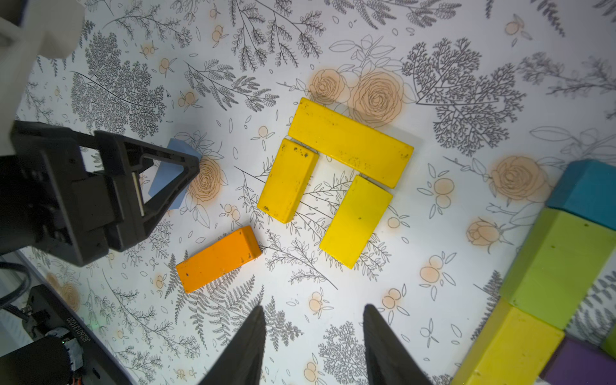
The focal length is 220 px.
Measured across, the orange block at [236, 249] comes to 27 millimetres.
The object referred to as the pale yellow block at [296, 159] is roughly 59 millimetres long.
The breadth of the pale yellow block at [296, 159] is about 32 millimetres.
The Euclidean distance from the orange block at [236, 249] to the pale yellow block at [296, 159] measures 92 millimetres.
